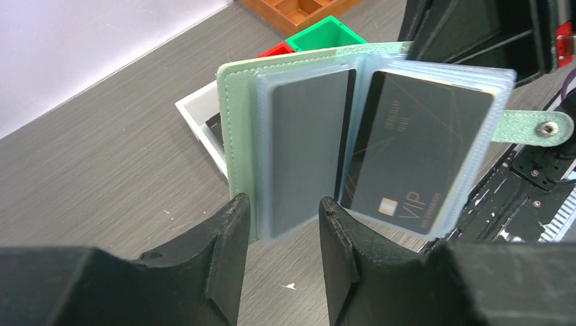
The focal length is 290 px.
Given 5 centimetres, is the point at [212, 244] nearer the camera than that?
=> No.
nearer the camera? the point at [511, 77] or the point at [130, 53]
=> point at [511, 77]
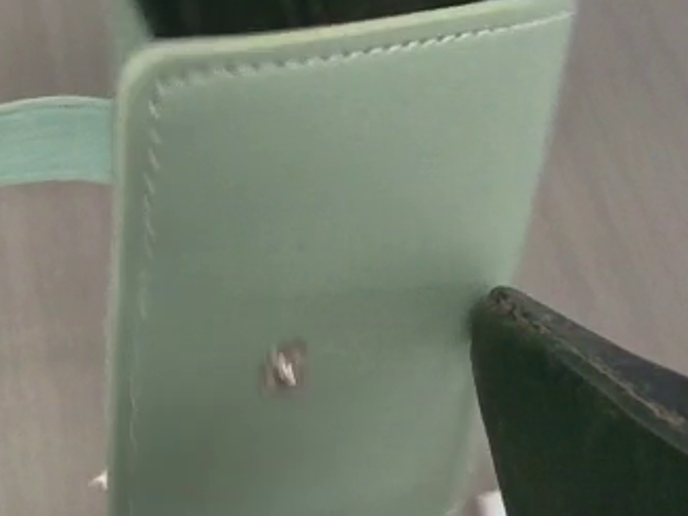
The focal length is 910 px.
Given 5 centimetres, is the point at [147, 355] nearer the camera than that?
=> No.
nearer the camera? the point at [540, 384] or the point at [126, 122]
=> point at [126, 122]
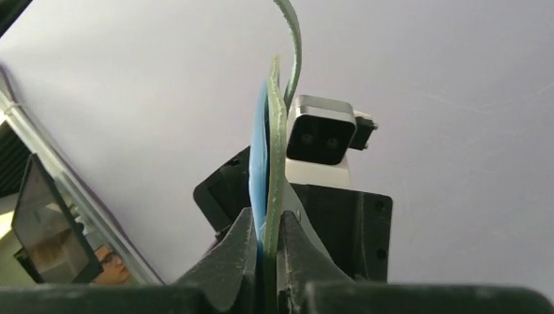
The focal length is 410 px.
Given 100 centimetres, is the point at [325, 7] nearer the camera than that?
=> Yes.
nearer the camera? the point at [31, 134] or the point at [363, 127]
=> point at [363, 127]
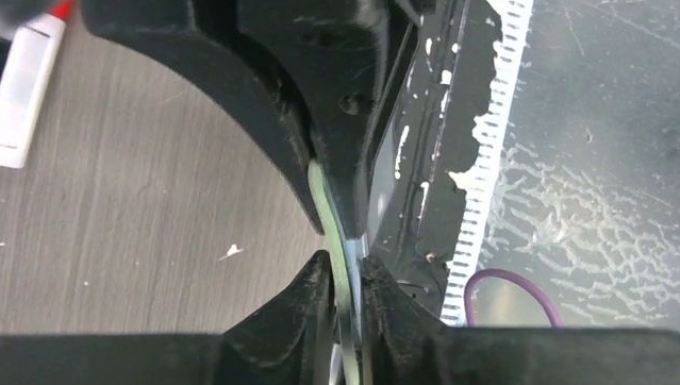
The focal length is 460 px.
Given 80 centimetres, is the point at [527, 322] nearer the camera than that?
=> Yes.
nearer the camera? the point at [358, 78] or the point at [259, 345]
=> point at [259, 345]
